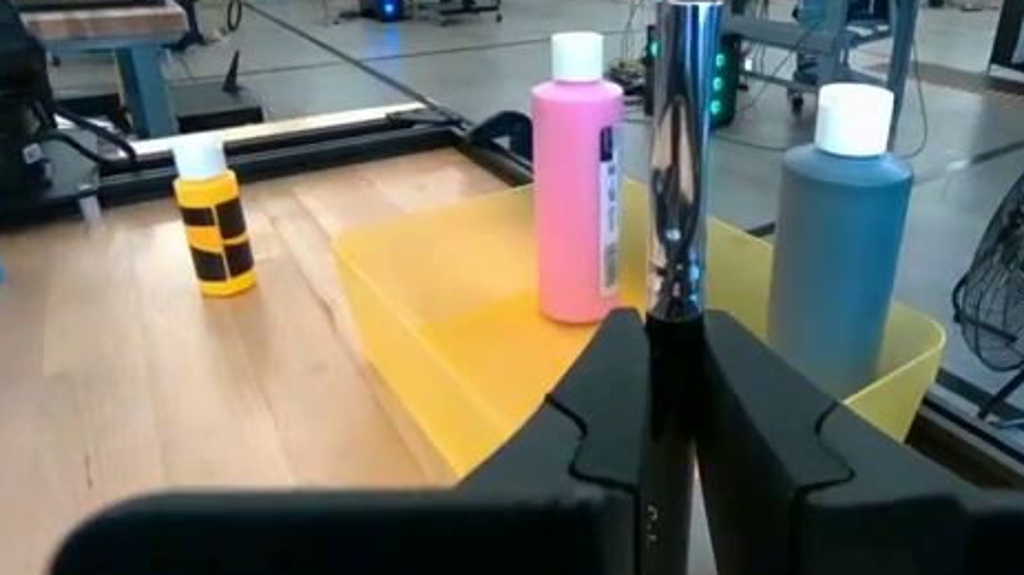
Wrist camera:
Assuming the camera doesn't move, which way should the paintbrush be pushed sideways so it sits in the horizontal centre of the image? -> Left
is the pink bottle near [578, 184] left or right of the grey bottle near [837, 248] in this picture? -> Left
In comparison to the pink bottle near [578, 184], how is the grey bottle near [837, 248] placed relative to the camera: closer or farther? -> Closer
